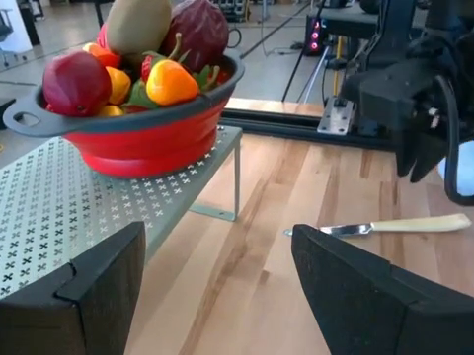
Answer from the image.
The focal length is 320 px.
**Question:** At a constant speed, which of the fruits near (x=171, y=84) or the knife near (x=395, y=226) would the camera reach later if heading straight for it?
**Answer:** the knife

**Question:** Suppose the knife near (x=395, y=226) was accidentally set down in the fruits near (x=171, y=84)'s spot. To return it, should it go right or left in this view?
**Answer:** right

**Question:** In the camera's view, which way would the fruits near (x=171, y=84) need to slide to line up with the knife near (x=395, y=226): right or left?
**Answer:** right

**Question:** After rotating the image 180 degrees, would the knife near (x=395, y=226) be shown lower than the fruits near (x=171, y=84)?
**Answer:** no

